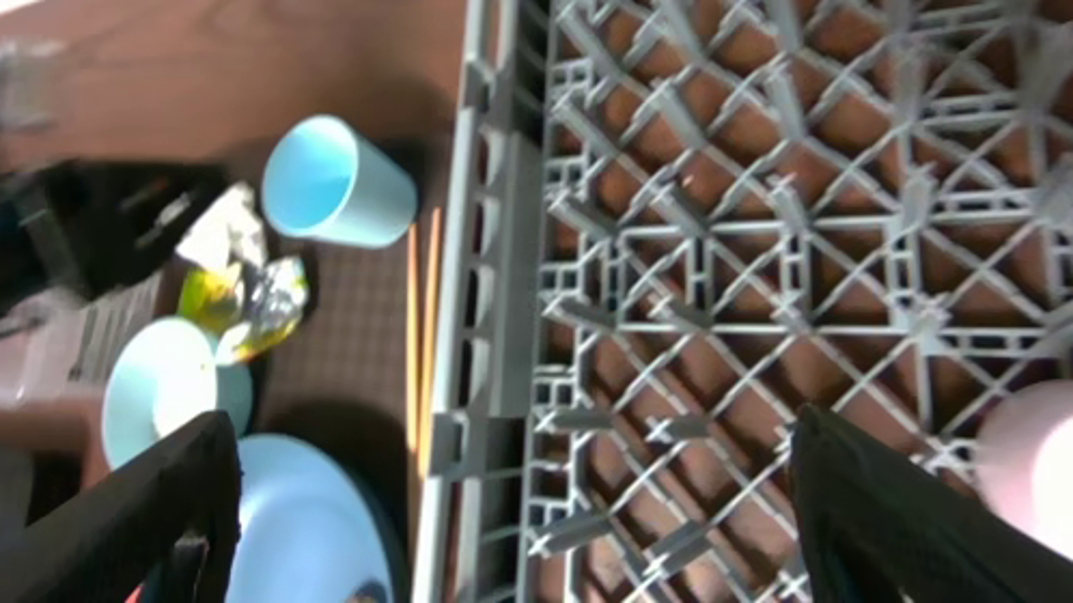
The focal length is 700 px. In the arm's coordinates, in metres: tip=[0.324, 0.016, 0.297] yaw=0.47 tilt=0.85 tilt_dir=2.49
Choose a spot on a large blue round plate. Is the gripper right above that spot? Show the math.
Large blue round plate: at (315, 556)
Spot straight below the gripper: (791, 447)
Error right in the picture ≈ -0.302 m
Error up in the picture ≈ -0.071 m
Picture right, in the arm's axes = (cos(yaw), sin(yaw)) = (cos(0.47), sin(0.47)) = (0.892, 0.453)
Picture up, in the arm's axes = (-sin(yaw), cos(yaw)) = (-0.453, 0.892)
Move = error right * picture right + error up * picture up = -0.302 * (0.892, 0.453) + (-0.071) * (-0.453, 0.892) = (-0.237, -0.200) m
New position = tip + move = (0.324, 0.016) + (-0.237, -0.200) = (0.087, -0.184) m
Distance to move = sqrt((-0.237)^2 + (-0.200)^2) = 0.310 m
Lined up (within 0.02 m)? 0.310 >= 0.02, so no
